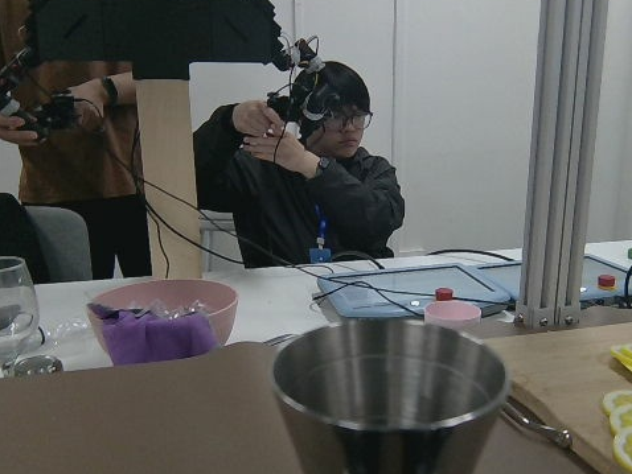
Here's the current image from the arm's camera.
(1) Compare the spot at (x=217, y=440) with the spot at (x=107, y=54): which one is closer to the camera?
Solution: the spot at (x=217, y=440)
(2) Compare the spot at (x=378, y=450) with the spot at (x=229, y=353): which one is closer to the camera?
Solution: the spot at (x=378, y=450)
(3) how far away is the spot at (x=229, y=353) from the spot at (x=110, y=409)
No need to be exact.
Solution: around 14 centimeters
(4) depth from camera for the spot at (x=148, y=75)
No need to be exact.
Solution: around 112 centimeters
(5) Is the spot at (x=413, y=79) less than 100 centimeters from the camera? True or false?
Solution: false
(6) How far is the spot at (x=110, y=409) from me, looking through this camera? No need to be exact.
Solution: around 52 centimeters
